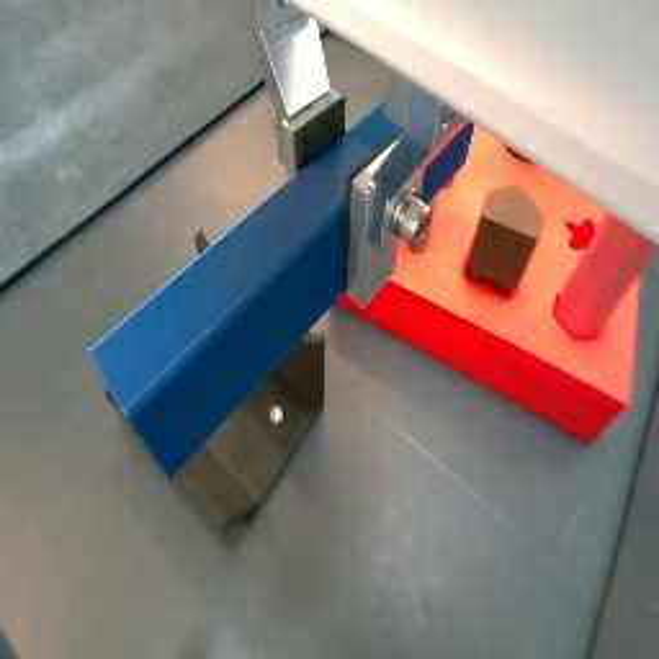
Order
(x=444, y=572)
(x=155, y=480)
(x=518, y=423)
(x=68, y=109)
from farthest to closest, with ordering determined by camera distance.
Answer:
(x=68, y=109)
(x=518, y=423)
(x=155, y=480)
(x=444, y=572)

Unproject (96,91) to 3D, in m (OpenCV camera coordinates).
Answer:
(-0.236, -0.187, 0.416)

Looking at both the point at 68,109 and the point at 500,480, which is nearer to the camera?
the point at 500,480

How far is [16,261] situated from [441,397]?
15.59 inches

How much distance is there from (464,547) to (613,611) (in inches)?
3.52

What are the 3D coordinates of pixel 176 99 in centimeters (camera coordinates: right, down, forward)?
(-16.8, -19.9, 46.1)

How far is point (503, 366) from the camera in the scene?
308 mm

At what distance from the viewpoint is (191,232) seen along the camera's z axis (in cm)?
40.8

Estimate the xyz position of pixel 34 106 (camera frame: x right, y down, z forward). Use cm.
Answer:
(-27.9, -16.2, 38.6)

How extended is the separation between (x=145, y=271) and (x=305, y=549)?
247 mm

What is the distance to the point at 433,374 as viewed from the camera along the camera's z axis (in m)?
0.336

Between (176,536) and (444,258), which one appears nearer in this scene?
(176,536)

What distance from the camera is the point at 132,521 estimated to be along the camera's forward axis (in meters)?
0.282

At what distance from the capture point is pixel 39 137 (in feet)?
1.269

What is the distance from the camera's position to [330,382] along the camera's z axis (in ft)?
1.092

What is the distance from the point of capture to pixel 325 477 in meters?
0.297

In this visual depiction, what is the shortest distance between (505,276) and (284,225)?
8.70 inches

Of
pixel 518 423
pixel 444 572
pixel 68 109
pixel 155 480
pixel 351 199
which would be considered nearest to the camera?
pixel 351 199

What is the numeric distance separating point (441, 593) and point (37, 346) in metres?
0.357

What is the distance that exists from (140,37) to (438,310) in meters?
0.398

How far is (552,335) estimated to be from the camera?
0.293 m

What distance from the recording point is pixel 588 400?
284 mm
